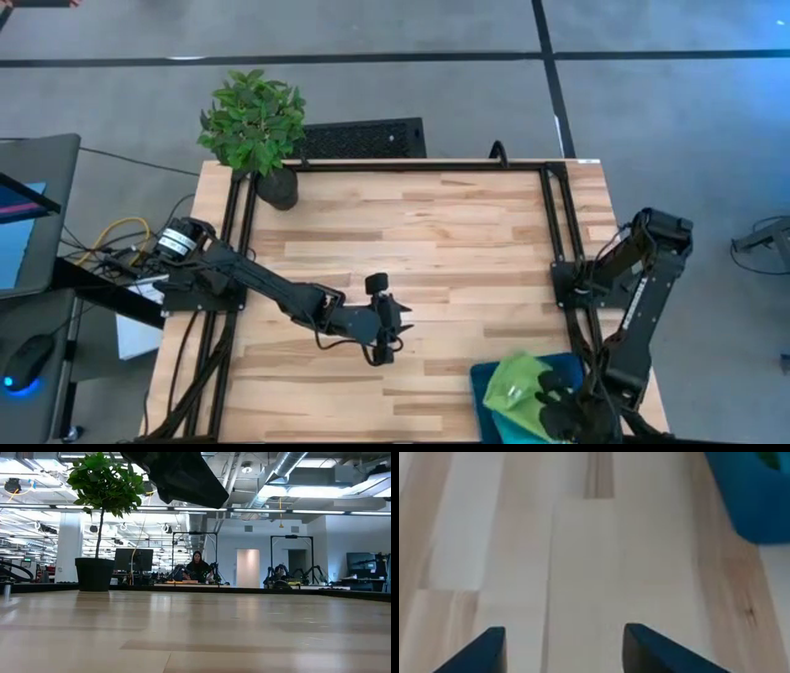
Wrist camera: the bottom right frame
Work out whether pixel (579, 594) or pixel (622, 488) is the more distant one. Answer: pixel (622, 488)
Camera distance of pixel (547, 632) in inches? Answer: 10.4 inches
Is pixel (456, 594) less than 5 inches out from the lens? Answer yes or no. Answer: no
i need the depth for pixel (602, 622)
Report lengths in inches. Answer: 10.5 inches
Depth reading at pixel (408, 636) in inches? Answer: 10.2 inches
